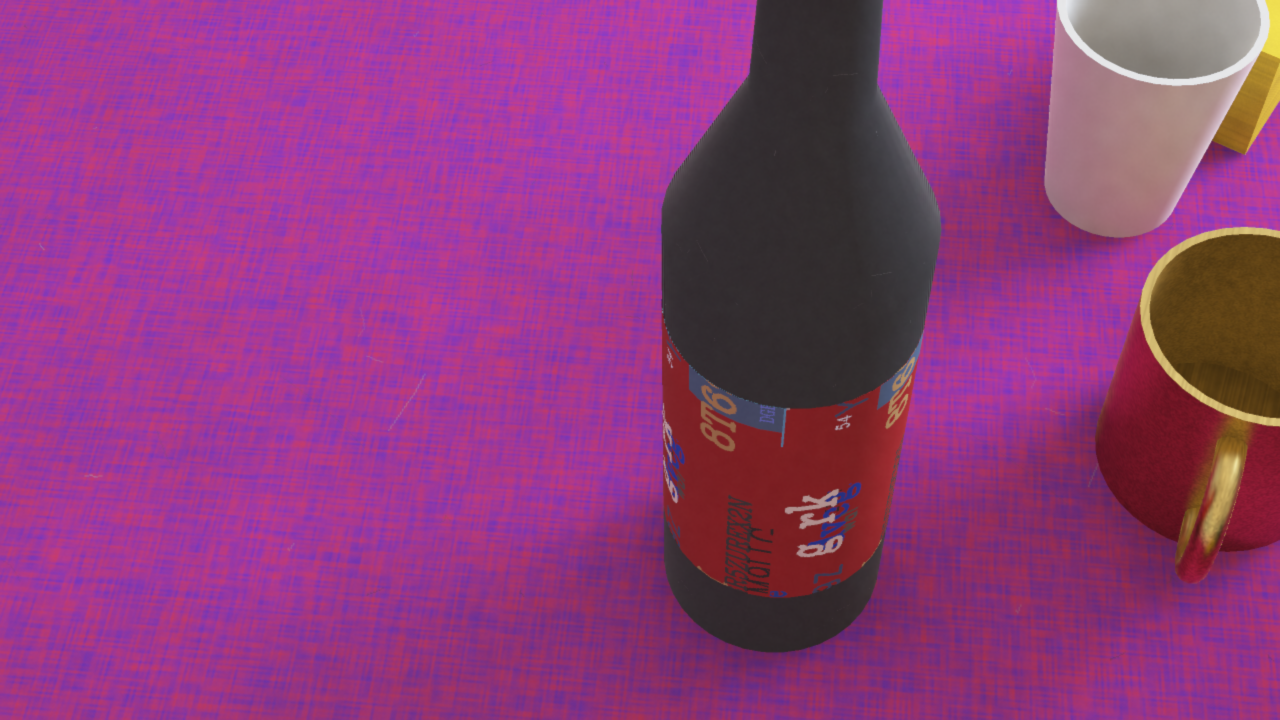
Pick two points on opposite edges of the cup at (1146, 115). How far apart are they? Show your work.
Physical span: about 6.3 cm
Edges: (1049, 109), (1221, 121)
Span in the image = sqrt((1221 - 1049)^2 + (121 - 109)^2) = 172 px
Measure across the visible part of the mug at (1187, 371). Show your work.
Physical span: about 11.7 cm
Edges: (1187, 239), (1187, 582)
Span in the image = 582 - 239 = 343 px
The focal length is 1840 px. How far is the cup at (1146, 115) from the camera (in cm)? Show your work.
Depth = focal length * physical span / span in the image = 1840 * 6.3 / 172 = 67.4 cm
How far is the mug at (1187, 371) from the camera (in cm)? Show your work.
Depth = focal length * physical span / span in the image = 1840 * 11.7 / 343 = 62.8 cm
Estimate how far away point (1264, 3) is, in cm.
66.9
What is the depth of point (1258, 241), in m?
0.633
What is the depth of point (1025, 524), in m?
0.658
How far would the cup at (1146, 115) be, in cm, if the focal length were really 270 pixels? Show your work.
Depth = focal length * physical span / span in the image = 270 * 6.3 / 172 = 9.9 cm
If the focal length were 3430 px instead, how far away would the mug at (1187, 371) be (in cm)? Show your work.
Depth = focal length * physical span / span in the image = 3430 * 11.7 / 343 = 117.0 cm
